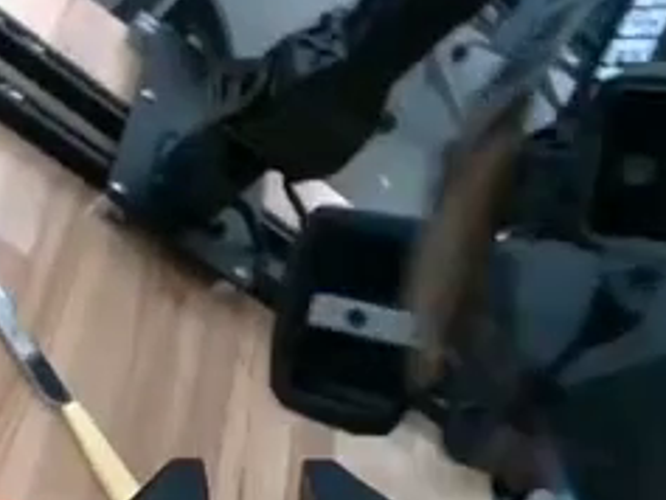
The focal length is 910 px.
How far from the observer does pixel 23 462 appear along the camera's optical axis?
1.502ft

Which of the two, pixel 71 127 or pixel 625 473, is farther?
pixel 71 127

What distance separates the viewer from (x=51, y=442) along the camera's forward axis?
478 millimetres

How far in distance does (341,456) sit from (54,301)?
246 millimetres

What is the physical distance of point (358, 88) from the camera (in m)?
0.571

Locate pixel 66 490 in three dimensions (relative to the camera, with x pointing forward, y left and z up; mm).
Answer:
(469, 144, -130)

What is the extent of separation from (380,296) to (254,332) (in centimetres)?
39.0

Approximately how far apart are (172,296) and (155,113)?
141 millimetres

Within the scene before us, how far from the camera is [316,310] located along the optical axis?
0.919 ft

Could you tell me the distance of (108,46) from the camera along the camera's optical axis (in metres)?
0.702

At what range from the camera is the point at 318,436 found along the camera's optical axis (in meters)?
0.653

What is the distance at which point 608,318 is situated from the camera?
0.219 meters

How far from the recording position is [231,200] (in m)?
0.644

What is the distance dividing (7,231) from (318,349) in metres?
0.323

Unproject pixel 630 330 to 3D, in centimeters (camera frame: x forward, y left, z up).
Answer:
(21.4, -6.5, -1.8)

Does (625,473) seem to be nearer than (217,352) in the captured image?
Yes

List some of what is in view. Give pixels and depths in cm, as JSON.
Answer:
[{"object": "knife", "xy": [37, 358], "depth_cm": 49.8}]
